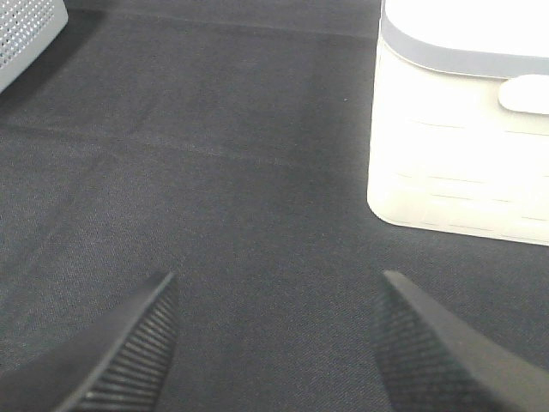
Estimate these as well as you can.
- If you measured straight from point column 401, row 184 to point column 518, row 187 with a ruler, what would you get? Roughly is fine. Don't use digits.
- Nine centimetres.
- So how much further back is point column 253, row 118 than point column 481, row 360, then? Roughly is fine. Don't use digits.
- Forty-six centimetres.
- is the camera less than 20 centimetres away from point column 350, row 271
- No.
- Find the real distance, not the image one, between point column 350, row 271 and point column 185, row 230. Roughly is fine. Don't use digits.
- Seventeen centimetres.
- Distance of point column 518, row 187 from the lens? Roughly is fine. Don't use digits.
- Thirty-six centimetres.
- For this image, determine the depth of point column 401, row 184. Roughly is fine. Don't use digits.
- Thirty-eight centimetres.
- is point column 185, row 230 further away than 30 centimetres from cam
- Yes.
